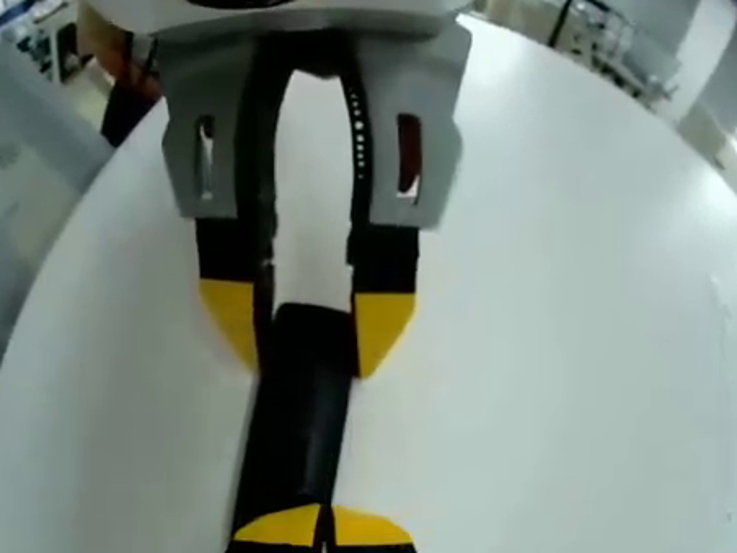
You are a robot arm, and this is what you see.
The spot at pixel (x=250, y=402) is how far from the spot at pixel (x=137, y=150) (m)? Taking depth into account, the spot at pixel (x=137, y=150) and the spot at pixel (x=250, y=402) are 0.215 metres apart.
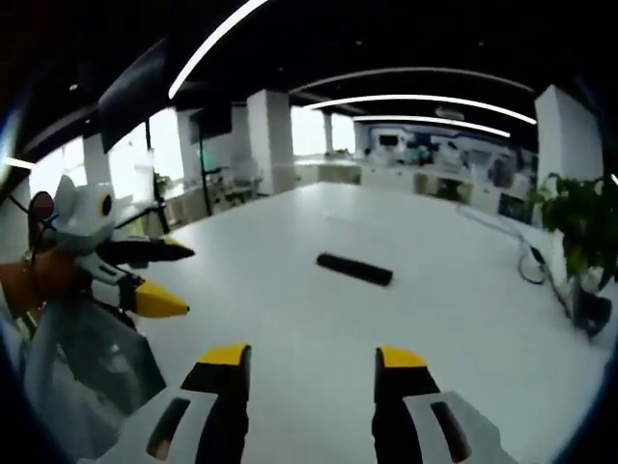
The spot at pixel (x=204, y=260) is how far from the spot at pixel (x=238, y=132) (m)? Taking depth into account, the spot at pixel (x=238, y=132) and the spot at pixel (x=204, y=260) are 4.116 metres apart.
